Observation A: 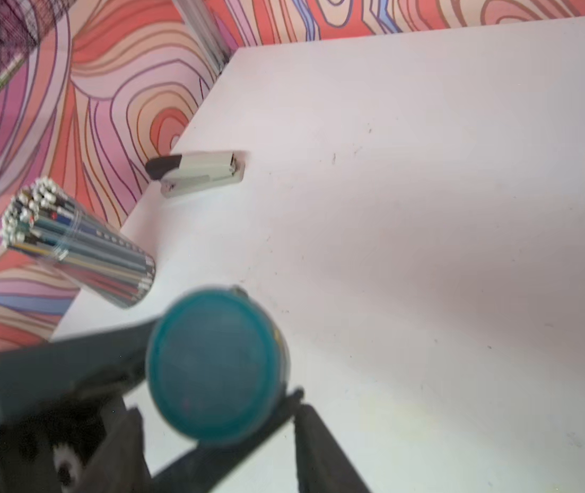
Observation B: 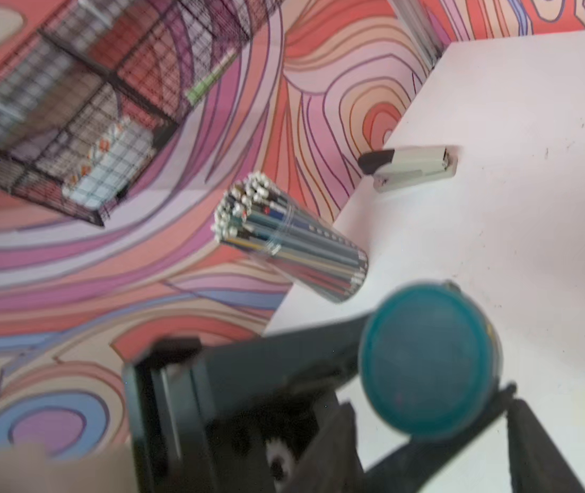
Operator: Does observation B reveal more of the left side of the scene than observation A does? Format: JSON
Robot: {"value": "yes"}
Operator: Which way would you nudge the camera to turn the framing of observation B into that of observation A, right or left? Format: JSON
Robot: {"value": "right"}
